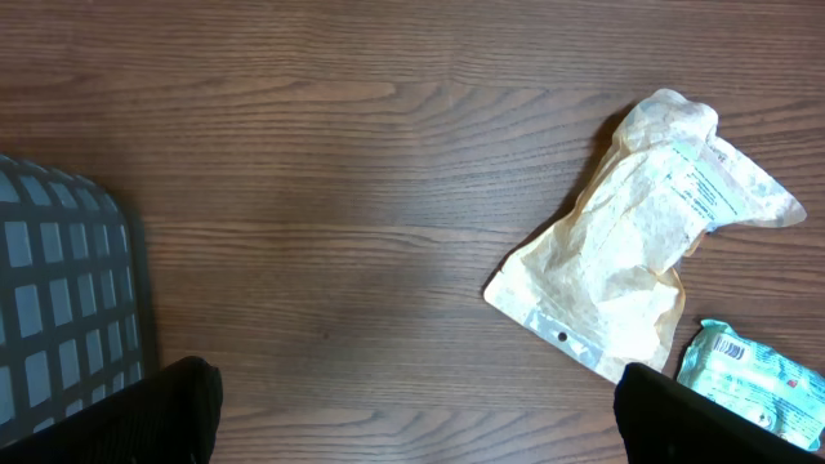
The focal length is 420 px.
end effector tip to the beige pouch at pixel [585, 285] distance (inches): 10.7
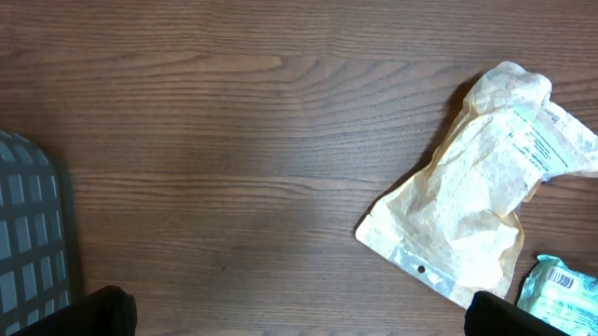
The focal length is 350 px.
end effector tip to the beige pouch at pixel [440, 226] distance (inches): 10.7
